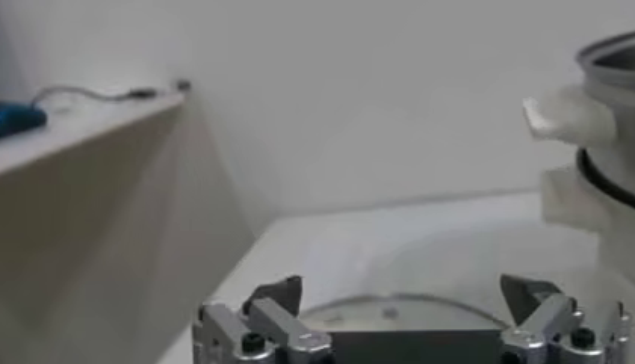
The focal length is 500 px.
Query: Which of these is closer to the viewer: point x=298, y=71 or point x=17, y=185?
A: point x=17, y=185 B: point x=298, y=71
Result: B
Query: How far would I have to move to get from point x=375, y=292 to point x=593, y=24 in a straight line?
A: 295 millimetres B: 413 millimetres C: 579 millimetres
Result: B
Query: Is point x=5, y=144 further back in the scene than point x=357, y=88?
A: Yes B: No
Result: B
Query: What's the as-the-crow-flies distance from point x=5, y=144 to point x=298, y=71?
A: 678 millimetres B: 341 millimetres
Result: B
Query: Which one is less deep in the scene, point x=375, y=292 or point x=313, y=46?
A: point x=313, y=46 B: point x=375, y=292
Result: B
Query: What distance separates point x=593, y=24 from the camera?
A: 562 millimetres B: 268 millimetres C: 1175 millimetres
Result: A
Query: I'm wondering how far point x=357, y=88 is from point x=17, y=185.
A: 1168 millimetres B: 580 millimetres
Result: B
